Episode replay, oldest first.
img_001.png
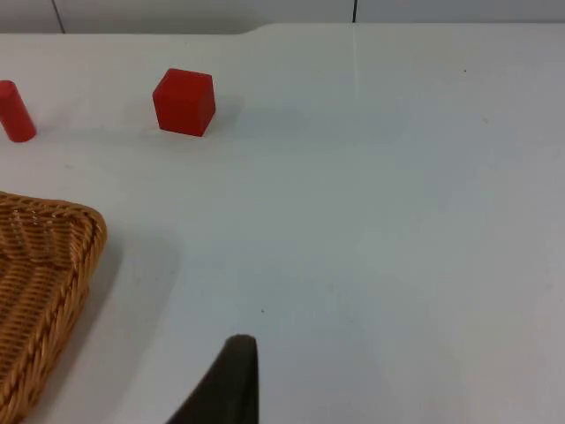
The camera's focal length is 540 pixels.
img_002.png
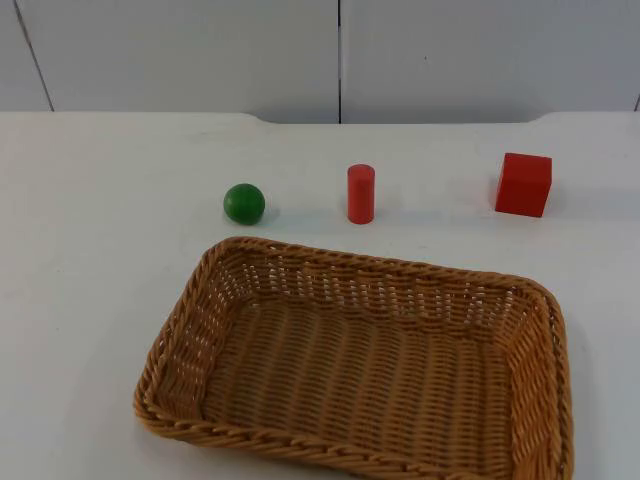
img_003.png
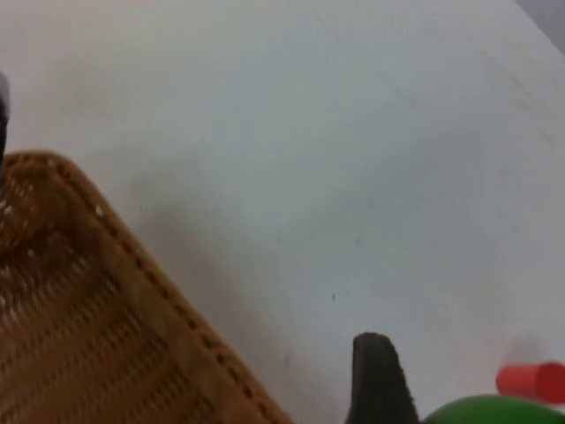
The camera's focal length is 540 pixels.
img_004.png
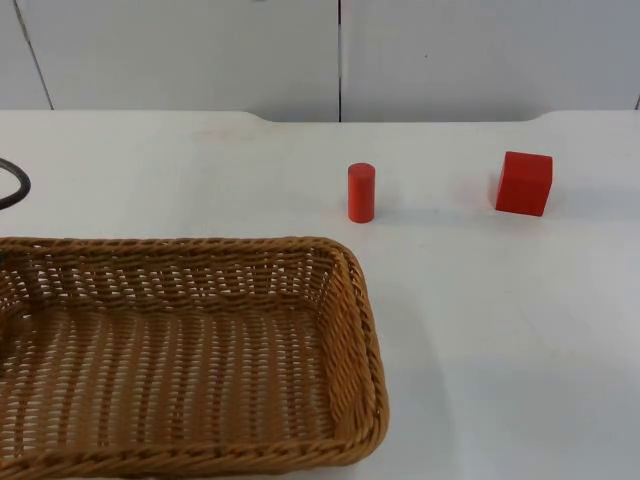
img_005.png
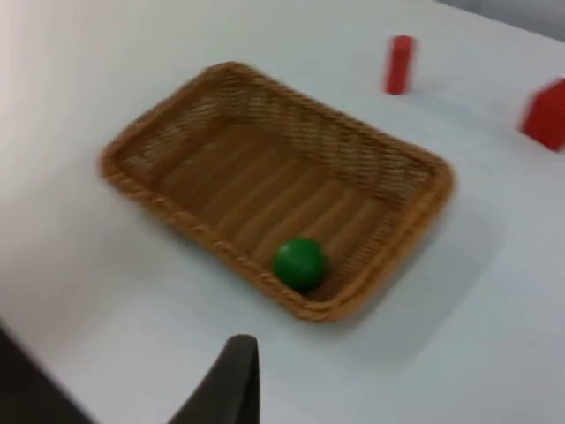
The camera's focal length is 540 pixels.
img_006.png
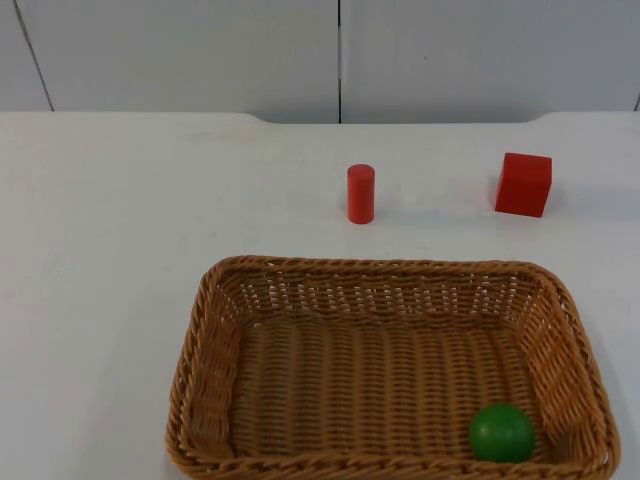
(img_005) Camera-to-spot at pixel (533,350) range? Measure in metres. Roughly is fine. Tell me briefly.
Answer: The camera is 0.42 meters from the spot at pixel (533,350).
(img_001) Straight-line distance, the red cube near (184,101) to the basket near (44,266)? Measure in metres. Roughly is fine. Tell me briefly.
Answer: Somewhere around 0.21 meters.
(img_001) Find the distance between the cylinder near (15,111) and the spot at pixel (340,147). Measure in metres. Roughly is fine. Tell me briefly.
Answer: approx 0.34 meters
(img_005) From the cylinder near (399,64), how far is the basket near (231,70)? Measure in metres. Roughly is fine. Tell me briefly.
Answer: They're about 0.19 meters apart.
